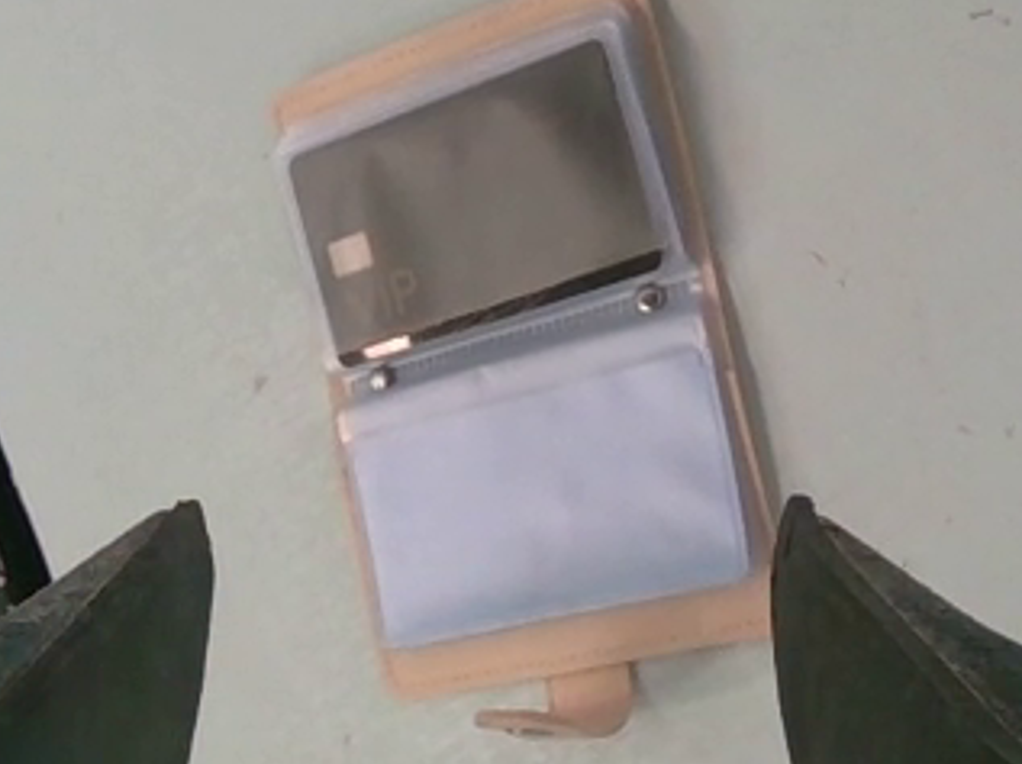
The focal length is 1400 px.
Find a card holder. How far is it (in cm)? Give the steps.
Pixel: (562, 514)
Opposite edges: (450, 24), (608, 732)
Span in pixels = √((608 − 450)² + (732 − 24)²) = 725 px
Actual span ≈ 17.4 cm
Distance from the camera = focal length × actual span / span in pixels = 1400 × 17.4 / 725 = 33.6 cm
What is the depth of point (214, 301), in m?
0.38
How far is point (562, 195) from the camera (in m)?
0.32
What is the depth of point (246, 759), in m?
0.36
